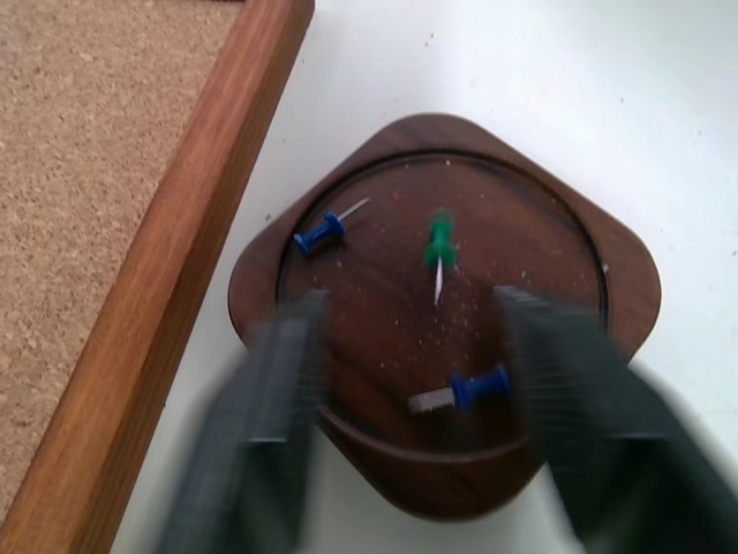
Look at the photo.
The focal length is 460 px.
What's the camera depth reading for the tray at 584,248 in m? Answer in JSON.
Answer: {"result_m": 0.119}
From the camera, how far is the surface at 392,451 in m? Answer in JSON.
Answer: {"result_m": 0.096}
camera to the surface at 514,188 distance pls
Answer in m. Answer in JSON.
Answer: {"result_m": 0.129}
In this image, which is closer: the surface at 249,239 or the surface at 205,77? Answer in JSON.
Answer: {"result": "surface at 249,239"}
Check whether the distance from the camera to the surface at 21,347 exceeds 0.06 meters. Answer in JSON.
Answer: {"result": true}
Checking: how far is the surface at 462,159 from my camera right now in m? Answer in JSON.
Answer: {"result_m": 0.135}
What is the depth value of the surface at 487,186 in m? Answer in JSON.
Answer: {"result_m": 0.131}
